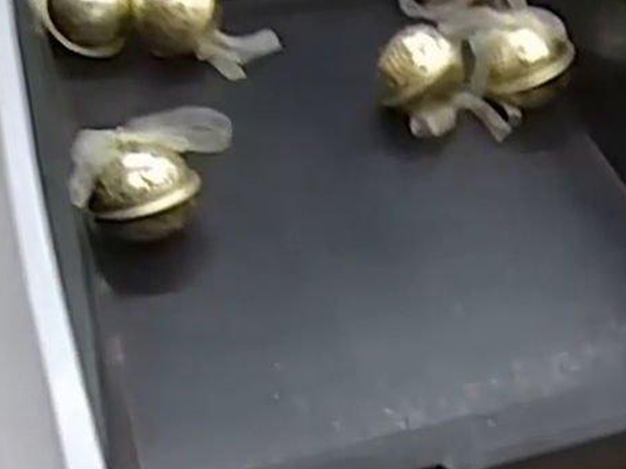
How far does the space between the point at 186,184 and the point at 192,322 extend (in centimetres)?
7.6

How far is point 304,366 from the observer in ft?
1.73

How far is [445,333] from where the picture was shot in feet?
1.78

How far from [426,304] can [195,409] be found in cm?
13.9

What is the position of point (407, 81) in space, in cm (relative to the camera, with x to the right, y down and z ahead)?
(5.9, -9.3, 64.2)

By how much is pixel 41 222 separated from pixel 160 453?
0.374 feet

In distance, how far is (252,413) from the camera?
49.8cm

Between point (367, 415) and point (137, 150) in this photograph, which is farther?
point (137, 150)

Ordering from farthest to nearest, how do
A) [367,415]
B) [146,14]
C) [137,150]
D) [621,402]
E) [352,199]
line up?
[146,14], [352,199], [137,150], [367,415], [621,402]

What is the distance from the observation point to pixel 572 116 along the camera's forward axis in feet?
2.13

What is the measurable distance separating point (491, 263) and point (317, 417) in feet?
0.48

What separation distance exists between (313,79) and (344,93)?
2.6 cm

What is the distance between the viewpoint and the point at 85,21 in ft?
2.29

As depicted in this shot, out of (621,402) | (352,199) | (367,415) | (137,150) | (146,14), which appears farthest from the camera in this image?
(146,14)

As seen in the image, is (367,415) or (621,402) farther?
(367,415)

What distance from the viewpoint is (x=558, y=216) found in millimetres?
598

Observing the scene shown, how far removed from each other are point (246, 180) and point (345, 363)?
0.17 meters

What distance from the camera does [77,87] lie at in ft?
2.34

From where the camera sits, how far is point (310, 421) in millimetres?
496

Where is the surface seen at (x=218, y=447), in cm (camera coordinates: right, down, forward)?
(-4.2, 9.8, 47.6)

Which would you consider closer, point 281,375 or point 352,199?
point 281,375

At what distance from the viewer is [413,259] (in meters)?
0.59

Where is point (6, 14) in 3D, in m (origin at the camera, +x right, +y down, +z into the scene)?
(-0.154, -0.111, 0.569)
